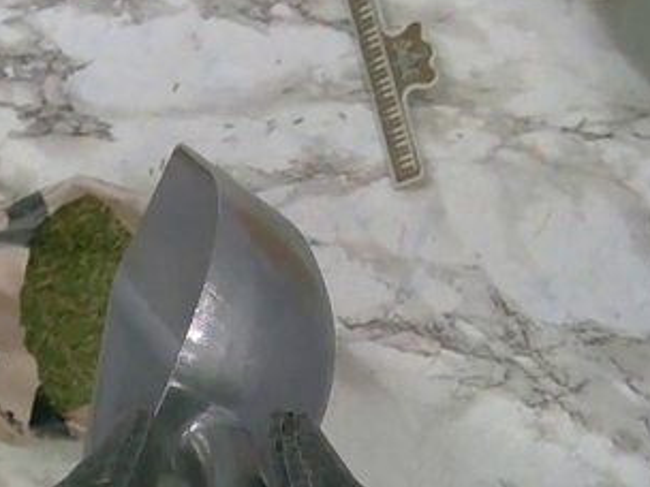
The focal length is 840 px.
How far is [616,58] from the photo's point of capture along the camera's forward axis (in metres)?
0.537

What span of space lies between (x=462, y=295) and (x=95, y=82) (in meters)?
0.277

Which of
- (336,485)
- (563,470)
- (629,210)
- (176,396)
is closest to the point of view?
(336,485)

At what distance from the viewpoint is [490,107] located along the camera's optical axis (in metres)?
0.535

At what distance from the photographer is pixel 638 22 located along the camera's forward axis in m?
0.488

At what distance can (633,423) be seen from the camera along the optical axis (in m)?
0.486

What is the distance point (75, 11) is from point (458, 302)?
1.049 feet

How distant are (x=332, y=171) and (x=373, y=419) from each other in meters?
0.155

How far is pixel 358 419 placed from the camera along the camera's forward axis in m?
0.496

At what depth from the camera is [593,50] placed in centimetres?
53.9

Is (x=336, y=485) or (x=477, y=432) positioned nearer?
(x=336, y=485)

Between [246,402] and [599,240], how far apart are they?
39.5 cm

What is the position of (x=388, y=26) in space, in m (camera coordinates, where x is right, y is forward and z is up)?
(0.038, 0.549, 0.135)

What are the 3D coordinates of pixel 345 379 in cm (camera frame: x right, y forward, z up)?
(1.2, 50.3, -8.2)

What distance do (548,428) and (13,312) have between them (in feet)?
1.047

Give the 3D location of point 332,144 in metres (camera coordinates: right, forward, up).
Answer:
(0.004, 0.537, 0.061)

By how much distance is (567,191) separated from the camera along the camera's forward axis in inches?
20.46

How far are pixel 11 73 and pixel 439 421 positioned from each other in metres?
0.362

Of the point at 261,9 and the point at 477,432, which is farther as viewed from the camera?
the point at 261,9

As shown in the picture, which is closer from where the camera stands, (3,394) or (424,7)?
(3,394)

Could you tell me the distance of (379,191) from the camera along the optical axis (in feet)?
1.731

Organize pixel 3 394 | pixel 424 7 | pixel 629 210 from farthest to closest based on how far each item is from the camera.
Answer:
pixel 424 7 > pixel 629 210 > pixel 3 394

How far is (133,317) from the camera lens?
0.173 metres
